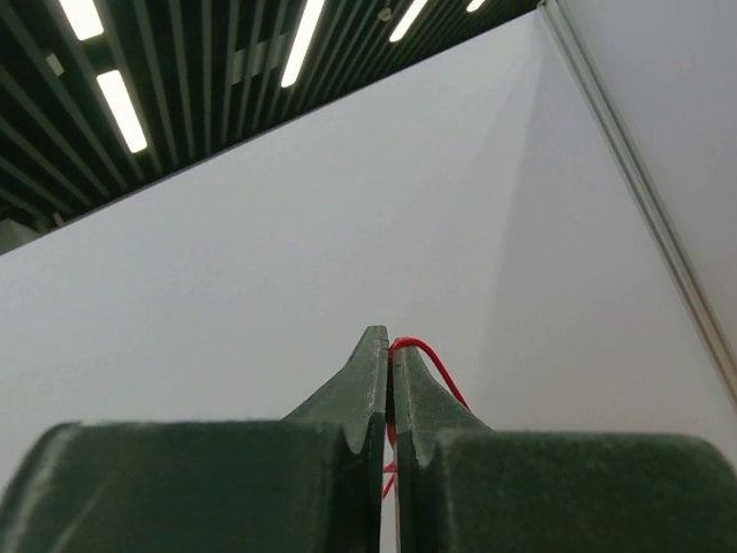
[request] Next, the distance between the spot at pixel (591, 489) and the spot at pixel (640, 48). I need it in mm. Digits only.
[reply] 913
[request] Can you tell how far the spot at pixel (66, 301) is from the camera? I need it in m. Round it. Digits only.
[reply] 0.60
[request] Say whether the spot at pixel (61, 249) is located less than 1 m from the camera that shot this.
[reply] yes
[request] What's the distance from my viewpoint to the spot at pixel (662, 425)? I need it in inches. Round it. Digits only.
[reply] 33
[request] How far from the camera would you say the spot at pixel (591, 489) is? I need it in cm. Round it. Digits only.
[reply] 3
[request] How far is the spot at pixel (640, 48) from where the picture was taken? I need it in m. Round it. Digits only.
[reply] 0.76
